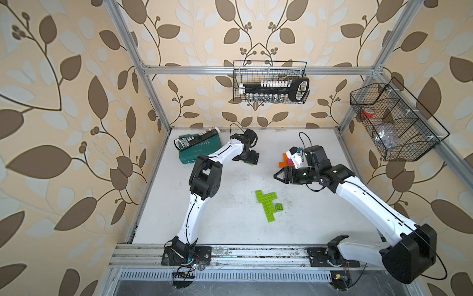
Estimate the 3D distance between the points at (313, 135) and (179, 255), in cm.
100.4
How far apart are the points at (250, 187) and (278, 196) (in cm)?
15.2
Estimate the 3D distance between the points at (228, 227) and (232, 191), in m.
0.174
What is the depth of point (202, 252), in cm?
76.0
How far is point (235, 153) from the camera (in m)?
0.716
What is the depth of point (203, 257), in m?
0.748
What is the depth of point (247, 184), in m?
0.973
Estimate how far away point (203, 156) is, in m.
0.626
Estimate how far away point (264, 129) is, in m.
1.245
